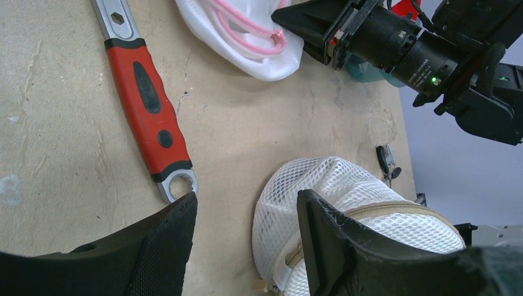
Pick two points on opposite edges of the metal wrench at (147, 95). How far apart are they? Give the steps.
Real size ≈ 3.2 cm
Opposite edges: (122, 105), (164, 89)
Size in pixels = sqrt((164 - 122)^2 + (105 - 89)^2) = 45 px
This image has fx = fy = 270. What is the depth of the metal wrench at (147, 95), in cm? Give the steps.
Depth = focal length * real size / size in pixels = 270 * 3.2 / 45 = 19.2 cm
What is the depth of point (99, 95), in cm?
18.8
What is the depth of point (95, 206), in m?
0.178
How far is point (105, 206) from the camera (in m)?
0.182
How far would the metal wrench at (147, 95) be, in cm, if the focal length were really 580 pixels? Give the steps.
Depth = focal length * real size / size in pixels = 580 * 3.2 / 45 = 41.2 cm
